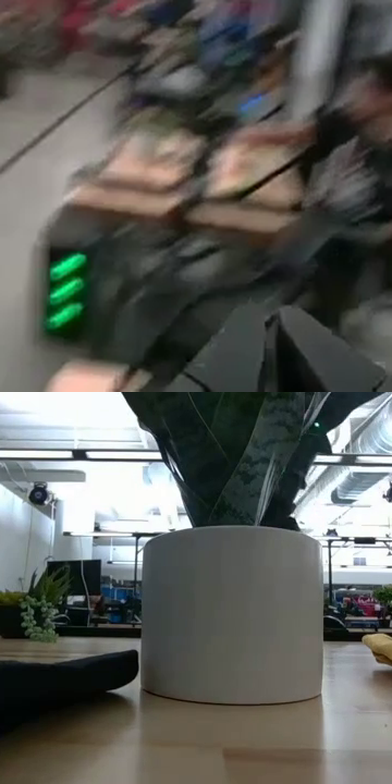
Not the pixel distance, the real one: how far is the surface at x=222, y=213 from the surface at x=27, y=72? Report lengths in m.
3.76

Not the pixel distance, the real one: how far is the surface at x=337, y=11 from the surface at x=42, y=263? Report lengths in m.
1.89

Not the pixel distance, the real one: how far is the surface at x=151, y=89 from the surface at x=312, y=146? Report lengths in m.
1.38

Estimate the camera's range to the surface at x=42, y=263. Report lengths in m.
2.26

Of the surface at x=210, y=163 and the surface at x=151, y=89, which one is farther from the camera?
surface at x=151, y=89

